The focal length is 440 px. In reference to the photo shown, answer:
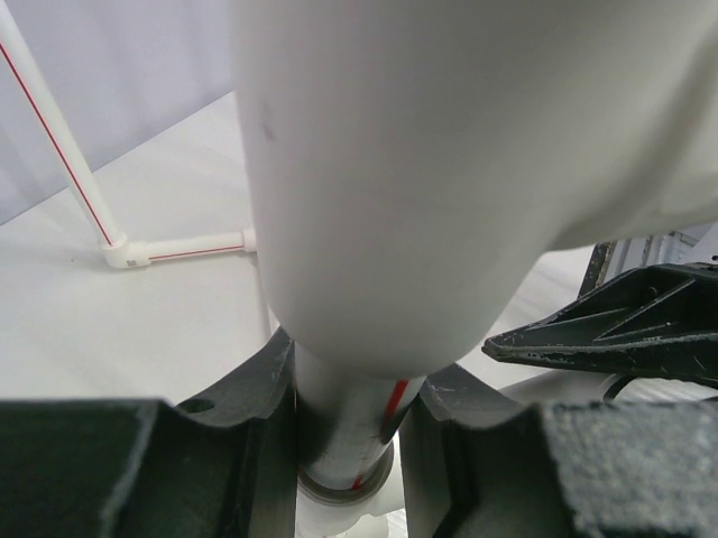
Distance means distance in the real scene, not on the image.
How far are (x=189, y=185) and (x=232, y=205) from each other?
0.265 ft

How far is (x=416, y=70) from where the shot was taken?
42 mm

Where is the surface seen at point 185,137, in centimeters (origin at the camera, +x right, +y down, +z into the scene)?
(-29.9, -22.8, 73.6)

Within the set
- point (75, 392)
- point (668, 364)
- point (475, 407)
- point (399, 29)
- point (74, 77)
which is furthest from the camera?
point (74, 77)

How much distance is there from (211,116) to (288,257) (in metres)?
0.815

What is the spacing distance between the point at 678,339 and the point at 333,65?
0.503ft

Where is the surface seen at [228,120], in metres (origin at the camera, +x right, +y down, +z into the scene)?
(-0.240, -0.271, 0.779)

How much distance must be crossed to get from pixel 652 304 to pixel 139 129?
2.555 ft

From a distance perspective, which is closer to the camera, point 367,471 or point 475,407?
point 475,407

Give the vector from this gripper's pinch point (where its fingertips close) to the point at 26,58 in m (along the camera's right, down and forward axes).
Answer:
(-0.286, -0.200, 0.223)

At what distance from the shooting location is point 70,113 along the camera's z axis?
61.5cm

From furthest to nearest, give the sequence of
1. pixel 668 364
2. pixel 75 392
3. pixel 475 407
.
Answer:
1. pixel 75 392
2. pixel 668 364
3. pixel 475 407

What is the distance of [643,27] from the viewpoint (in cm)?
4.0

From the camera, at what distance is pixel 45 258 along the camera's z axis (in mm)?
550

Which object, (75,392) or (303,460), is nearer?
(303,460)

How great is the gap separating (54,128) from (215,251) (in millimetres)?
223

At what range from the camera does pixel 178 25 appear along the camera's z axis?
0.697 meters

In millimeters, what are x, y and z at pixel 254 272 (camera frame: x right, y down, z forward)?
(-142, 1, 574)

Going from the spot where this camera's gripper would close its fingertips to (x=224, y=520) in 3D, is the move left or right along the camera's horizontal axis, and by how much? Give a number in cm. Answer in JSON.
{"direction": "left", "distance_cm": 1.8}

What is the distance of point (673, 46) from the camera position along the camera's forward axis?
4.2 cm

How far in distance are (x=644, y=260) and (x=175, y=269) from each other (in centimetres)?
62.6

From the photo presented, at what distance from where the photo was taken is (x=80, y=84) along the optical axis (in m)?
0.608

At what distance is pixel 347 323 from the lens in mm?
66

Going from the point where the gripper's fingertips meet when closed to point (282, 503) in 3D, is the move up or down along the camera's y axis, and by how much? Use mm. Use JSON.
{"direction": "down", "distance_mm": 31}

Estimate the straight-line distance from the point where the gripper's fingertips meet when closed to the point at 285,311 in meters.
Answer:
0.078

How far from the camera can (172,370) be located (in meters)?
0.477

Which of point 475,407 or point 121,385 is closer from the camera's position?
point 475,407
